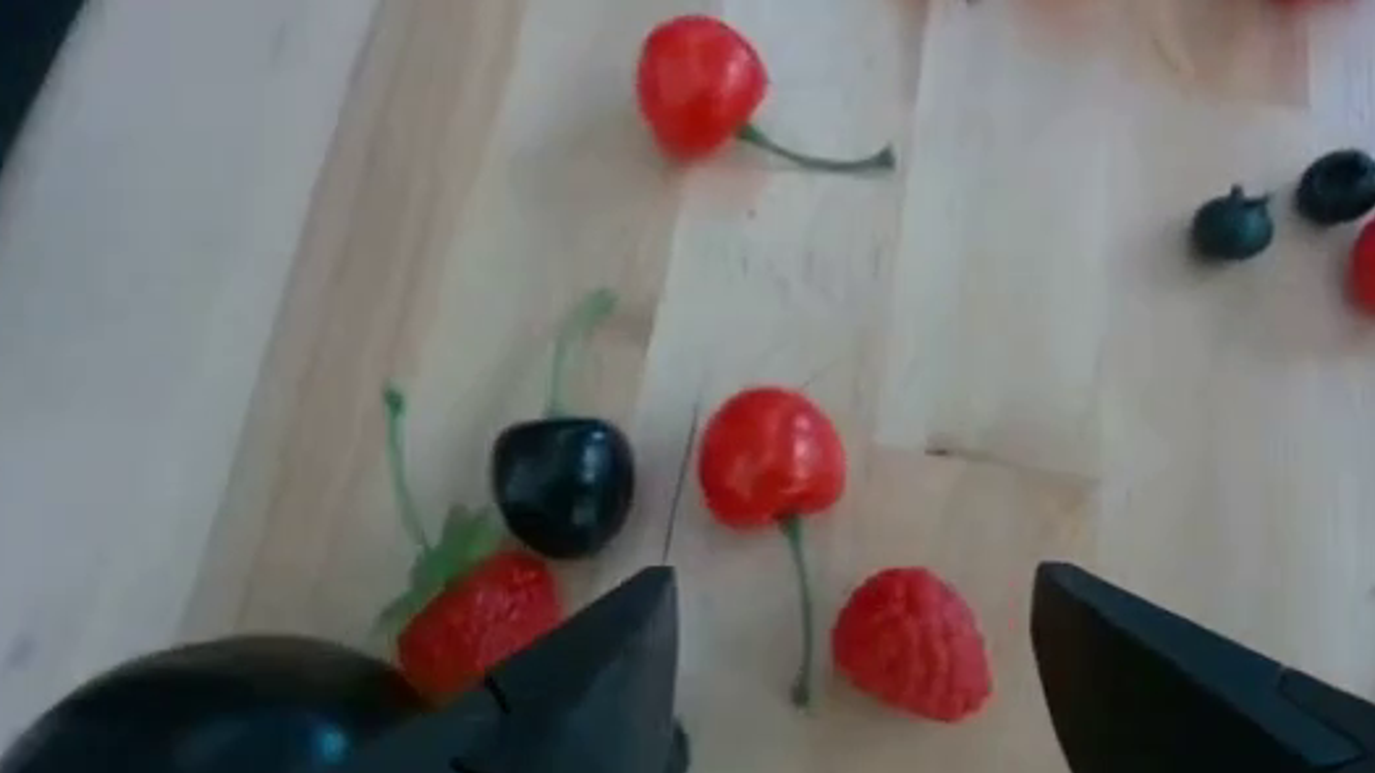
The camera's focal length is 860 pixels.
- Measured side to side, is the raspberry at (910, 643) larger than 1 centimetre? (yes/no)
- Yes.
- What depth would a depth sensor at the camera report for the raspberry at (910, 643)? Spell it out.
- Fourteen centimetres.
- What's the distance to the tabletop at (174, 313) from the camera position? Spell it out.
- Seventeen centimetres.
